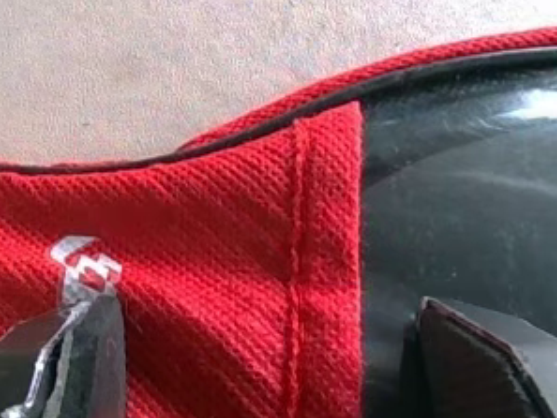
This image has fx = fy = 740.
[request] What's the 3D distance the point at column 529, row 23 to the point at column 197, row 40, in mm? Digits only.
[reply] 58
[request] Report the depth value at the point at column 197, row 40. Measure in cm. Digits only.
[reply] 13.4
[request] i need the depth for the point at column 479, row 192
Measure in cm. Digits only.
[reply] 11.2
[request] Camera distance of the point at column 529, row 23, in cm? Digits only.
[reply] 13.5
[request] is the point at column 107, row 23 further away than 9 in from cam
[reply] no
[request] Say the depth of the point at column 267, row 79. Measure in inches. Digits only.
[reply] 5.1
